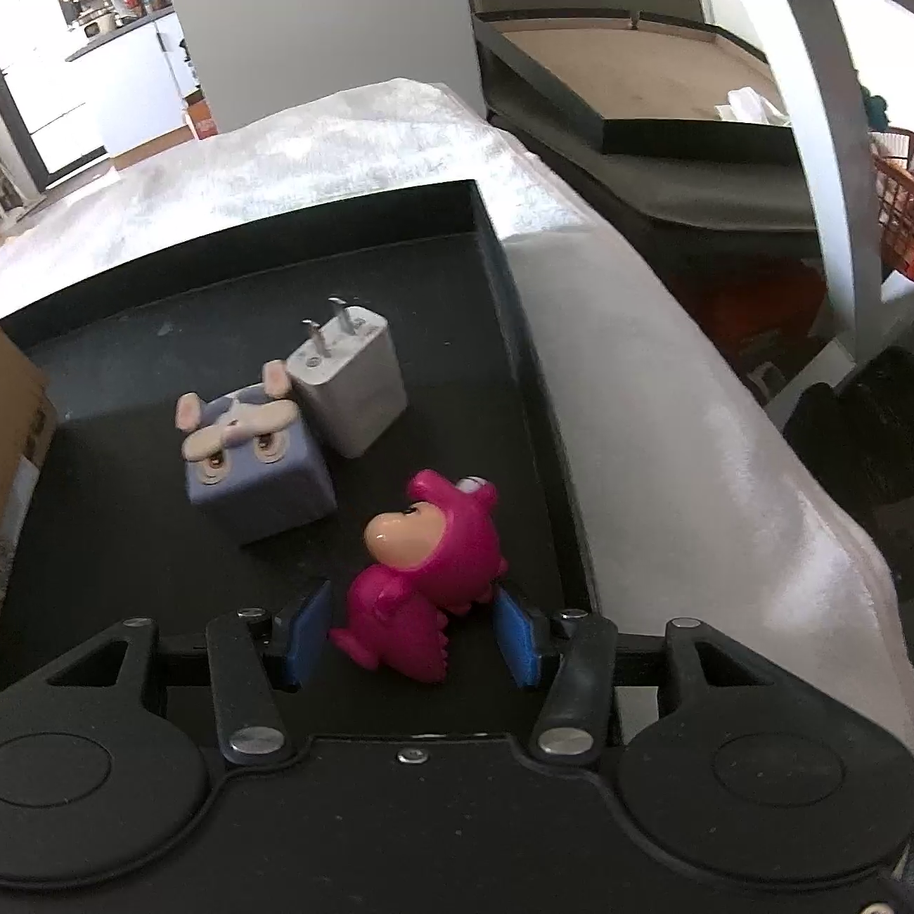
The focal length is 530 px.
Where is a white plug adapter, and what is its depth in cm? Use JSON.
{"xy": [353, 390], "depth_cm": 17.6}
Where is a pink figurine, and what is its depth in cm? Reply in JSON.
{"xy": [434, 569], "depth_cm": 12.3}
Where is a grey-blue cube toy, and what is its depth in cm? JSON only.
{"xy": [258, 471], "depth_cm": 15.7}
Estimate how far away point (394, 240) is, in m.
0.270
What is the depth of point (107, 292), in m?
0.275
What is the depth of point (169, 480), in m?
0.205
